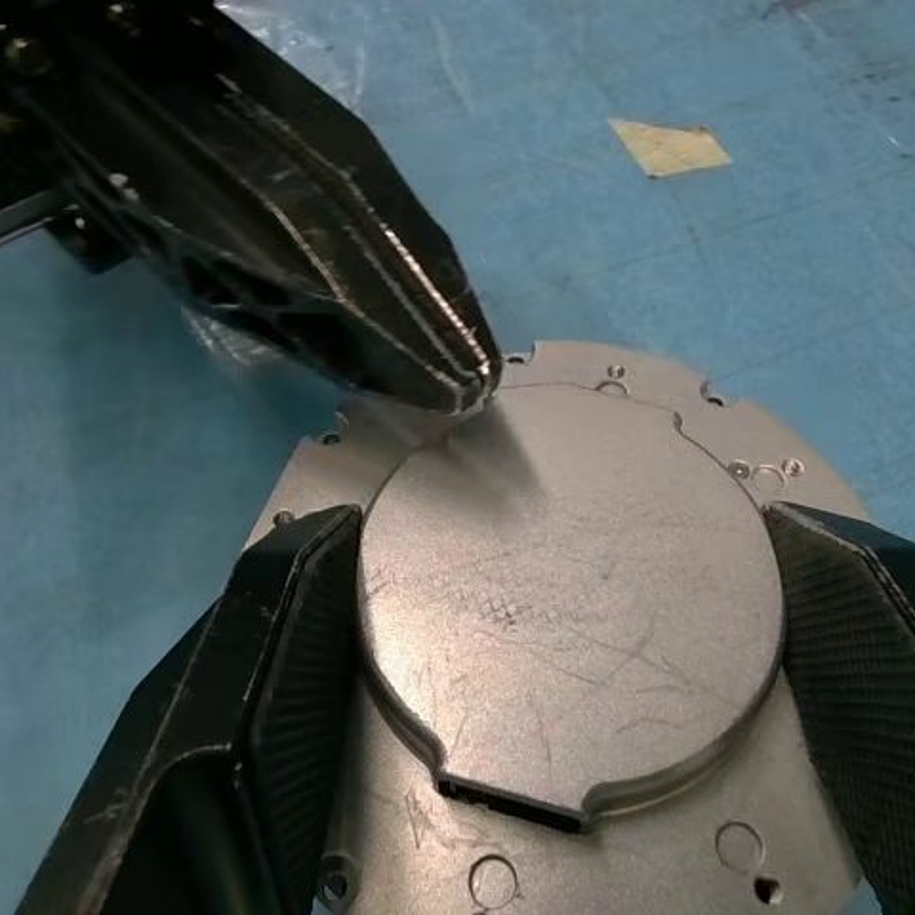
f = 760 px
In this photo, of the small pale scrap and the round silvery lid near 572,595, the one closer to the camera is the round silvery lid.
The width of the round silvery lid near 572,595 is 5 centimeters.
Measured point to point, the round silvery lid near 572,595 and the small pale scrap near 666,151 are 16 centimeters apart.
